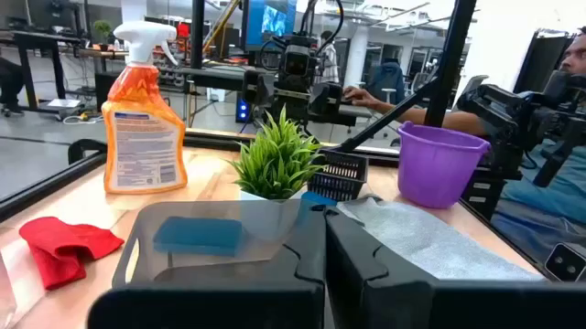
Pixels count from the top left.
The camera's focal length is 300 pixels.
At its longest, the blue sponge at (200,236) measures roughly 9cm.
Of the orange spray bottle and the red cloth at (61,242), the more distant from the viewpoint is the orange spray bottle.
